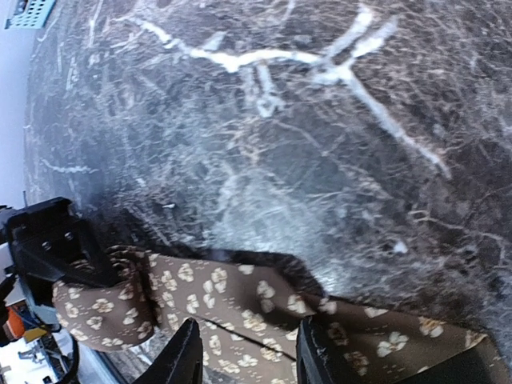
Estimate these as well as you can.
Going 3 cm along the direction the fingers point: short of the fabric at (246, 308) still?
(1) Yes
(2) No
2
